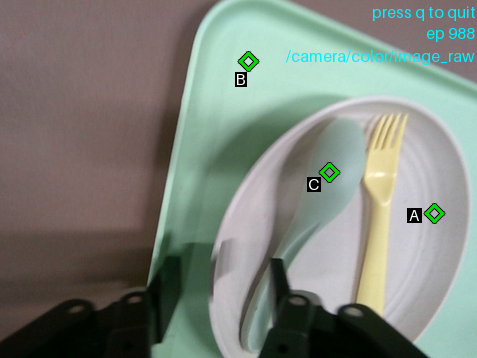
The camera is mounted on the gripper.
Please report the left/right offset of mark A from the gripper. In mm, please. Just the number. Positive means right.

152

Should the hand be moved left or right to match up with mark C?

right

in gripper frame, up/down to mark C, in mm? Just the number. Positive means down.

-60

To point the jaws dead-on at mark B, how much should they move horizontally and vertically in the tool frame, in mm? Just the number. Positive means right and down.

(13, -118)

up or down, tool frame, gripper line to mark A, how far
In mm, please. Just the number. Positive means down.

-23

